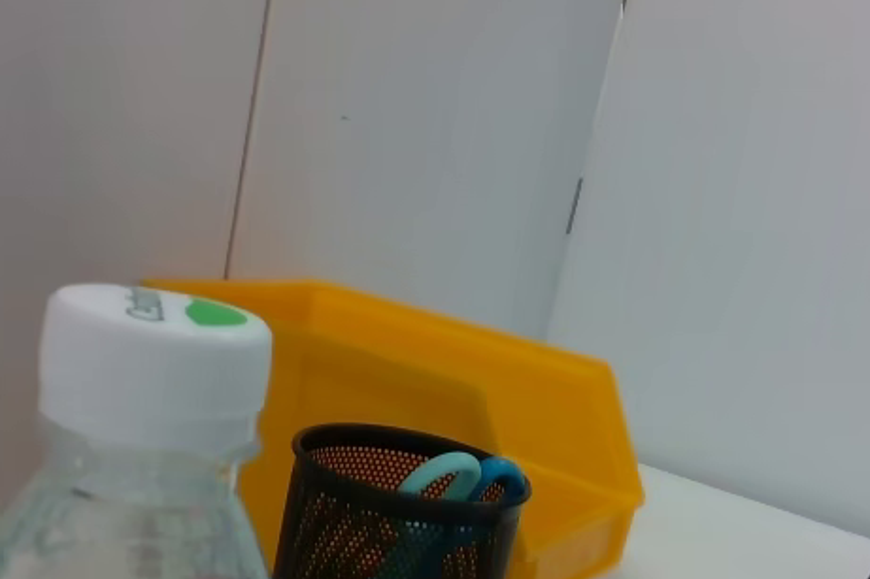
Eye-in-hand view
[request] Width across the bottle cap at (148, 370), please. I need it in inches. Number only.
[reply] 1.2
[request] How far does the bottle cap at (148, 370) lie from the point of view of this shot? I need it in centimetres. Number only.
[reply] 15.2
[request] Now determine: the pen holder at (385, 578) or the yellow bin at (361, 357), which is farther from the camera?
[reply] yellow bin
